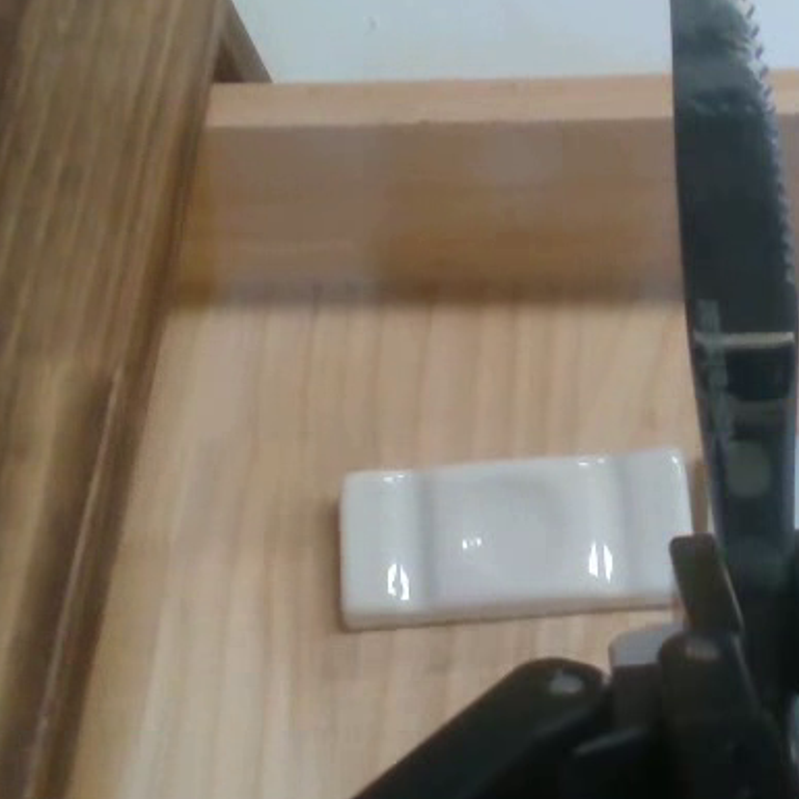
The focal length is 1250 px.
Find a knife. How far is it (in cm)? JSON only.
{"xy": [739, 274], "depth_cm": 15.3}
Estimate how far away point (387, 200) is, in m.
0.376
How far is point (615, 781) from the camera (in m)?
0.129
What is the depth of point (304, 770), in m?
0.356
